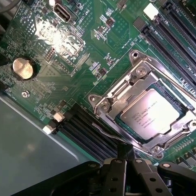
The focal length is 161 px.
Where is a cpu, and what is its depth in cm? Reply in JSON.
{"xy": [152, 116], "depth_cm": 14.7}
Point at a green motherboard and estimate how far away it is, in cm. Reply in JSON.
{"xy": [105, 53], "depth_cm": 13.8}
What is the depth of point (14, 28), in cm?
13.9
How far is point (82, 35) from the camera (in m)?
0.134
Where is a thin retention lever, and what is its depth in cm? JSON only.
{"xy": [109, 135], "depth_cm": 16.9}
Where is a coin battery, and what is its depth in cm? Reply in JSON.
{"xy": [23, 68], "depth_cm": 14.7}
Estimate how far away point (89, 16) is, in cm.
12.7
